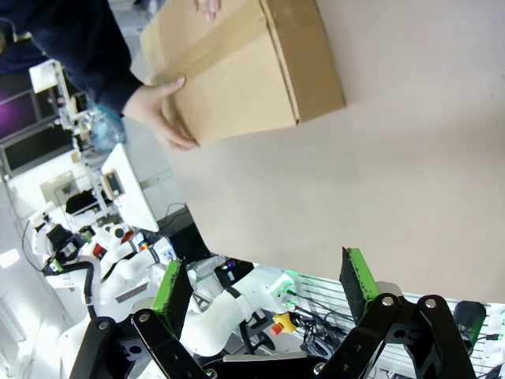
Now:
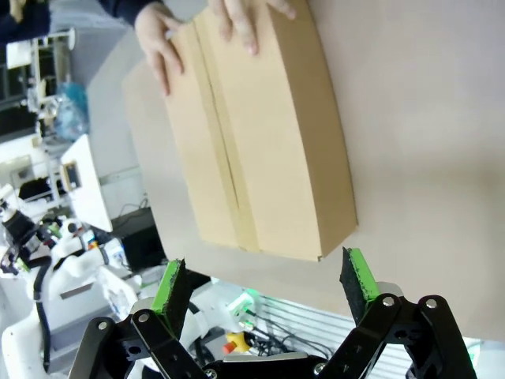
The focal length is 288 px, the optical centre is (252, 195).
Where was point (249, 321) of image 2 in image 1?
[291, 301]
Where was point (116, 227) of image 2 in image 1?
[163, 226]
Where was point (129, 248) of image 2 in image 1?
[177, 245]
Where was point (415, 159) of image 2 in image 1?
[407, 123]
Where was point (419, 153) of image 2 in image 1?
[410, 117]
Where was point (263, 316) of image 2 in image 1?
[304, 295]
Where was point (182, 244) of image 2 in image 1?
[219, 233]
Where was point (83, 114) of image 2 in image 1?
[117, 124]
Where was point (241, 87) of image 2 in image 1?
[230, 82]
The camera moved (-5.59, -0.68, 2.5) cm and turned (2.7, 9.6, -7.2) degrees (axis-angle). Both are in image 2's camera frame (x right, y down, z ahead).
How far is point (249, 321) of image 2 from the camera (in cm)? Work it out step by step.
In image 1: (291, 301)
Lens distortion: too large to triangulate
Estimated depth ≈ 83.8 cm
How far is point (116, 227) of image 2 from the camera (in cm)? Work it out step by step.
In image 1: (163, 226)
Lens distortion: too large to triangulate
Estimated depth ≈ 195.4 cm
